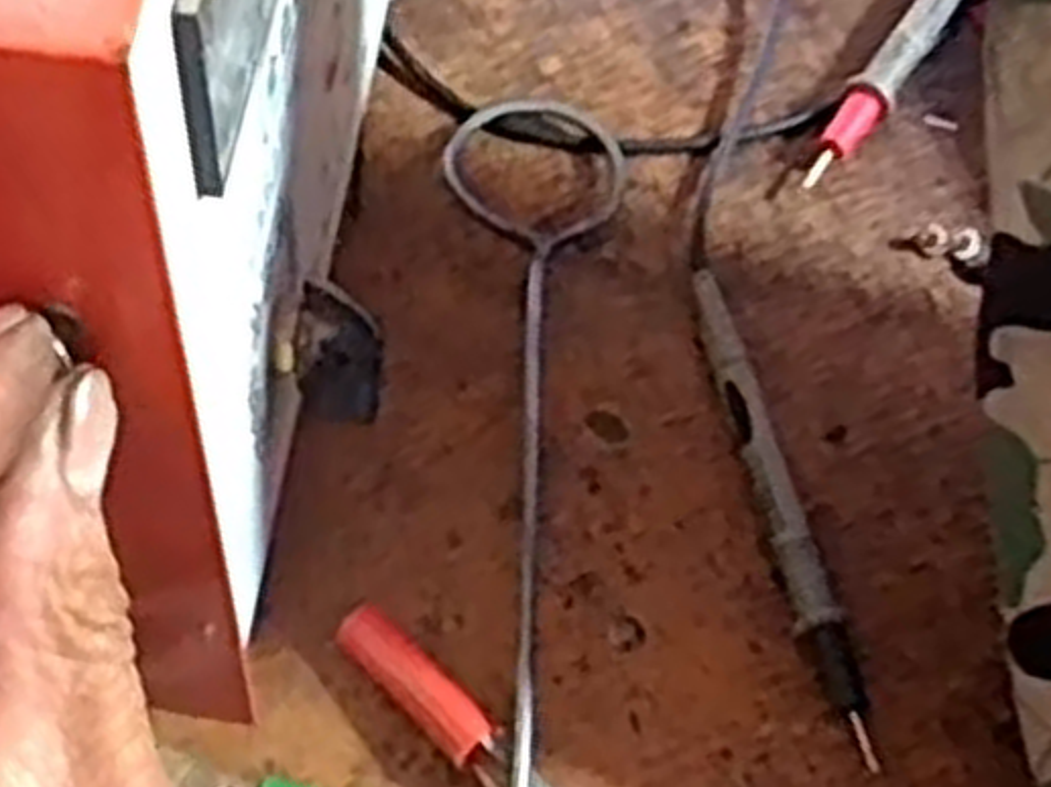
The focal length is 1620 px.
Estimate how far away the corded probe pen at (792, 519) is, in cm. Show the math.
Opposite edges: (702, 270), (868, 768)
Physical span parallel to the image plane: about 11.8 cm
Span in the image = sqrt((868 - 702)^2 + (768 - 270)^2) = 525 px
Depth = focal length * physical span / span in the image = 1620 * 11.8 / 525 = 36.4 cm
